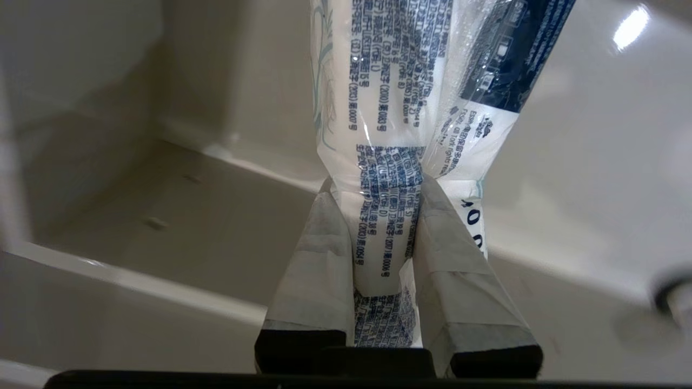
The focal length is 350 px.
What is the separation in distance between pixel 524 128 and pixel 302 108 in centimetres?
19.6

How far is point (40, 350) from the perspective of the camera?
0.179m

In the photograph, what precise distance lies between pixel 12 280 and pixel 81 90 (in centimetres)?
11.6

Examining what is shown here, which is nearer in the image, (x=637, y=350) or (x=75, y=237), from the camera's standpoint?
(x=75, y=237)

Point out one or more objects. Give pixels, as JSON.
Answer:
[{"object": "pack", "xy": [388, 108]}]

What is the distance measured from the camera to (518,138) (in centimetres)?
32.0

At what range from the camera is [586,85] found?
0.294 m

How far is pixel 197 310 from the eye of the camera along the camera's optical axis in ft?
0.729

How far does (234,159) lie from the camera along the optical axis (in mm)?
341

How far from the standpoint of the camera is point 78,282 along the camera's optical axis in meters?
0.211

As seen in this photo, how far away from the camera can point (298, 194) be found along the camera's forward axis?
0.346 metres

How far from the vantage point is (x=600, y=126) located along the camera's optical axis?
0.312 m

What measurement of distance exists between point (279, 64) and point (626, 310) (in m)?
0.437

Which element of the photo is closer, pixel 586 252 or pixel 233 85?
pixel 233 85

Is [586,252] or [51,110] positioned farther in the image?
[586,252]

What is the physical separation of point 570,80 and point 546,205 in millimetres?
123

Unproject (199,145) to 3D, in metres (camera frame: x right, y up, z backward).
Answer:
(-0.143, 0.050, -0.333)

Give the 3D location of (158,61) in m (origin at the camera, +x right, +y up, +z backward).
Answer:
(-0.160, 0.114, -0.292)
